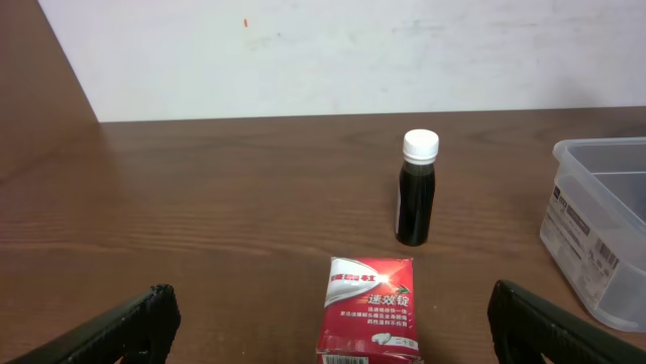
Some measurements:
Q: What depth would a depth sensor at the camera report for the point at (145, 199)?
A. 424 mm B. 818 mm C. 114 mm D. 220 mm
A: A. 424 mm
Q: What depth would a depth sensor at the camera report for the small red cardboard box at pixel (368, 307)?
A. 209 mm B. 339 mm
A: A. 209 mm
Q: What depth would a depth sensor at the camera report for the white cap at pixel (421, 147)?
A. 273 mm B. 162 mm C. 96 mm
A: A. 273 mm
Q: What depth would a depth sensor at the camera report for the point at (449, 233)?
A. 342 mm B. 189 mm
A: A. 342 mm
